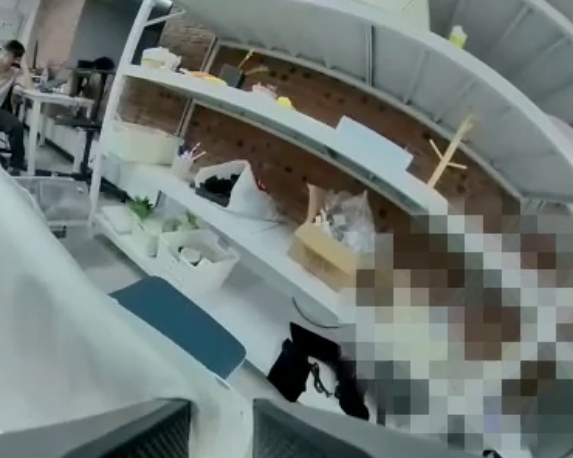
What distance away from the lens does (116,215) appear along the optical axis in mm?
1116

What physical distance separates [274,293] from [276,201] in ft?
1.830

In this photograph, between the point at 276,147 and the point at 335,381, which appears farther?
the point at 276,147

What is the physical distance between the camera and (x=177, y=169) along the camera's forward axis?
980 millimetres

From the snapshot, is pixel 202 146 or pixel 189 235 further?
pixel 202 146

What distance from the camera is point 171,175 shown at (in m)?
0.999

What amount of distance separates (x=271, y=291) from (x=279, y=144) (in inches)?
34.58

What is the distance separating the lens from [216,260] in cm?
111.8

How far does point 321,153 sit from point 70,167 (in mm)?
2462

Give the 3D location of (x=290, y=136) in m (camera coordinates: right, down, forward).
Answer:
(0.034, -0.519, 1.354)

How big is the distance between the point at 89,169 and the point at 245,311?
1.967 meters

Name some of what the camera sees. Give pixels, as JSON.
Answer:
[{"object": "cloth", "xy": [41, 314]}]

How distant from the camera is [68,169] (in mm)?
1797

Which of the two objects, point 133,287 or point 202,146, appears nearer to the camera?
point 133,287

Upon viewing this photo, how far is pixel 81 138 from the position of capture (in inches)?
71.19

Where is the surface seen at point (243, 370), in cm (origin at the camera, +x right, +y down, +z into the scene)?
(-15.6, 58.8, 84.9)

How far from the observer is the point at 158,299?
1.859ft

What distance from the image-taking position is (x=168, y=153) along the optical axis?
108.8 cm
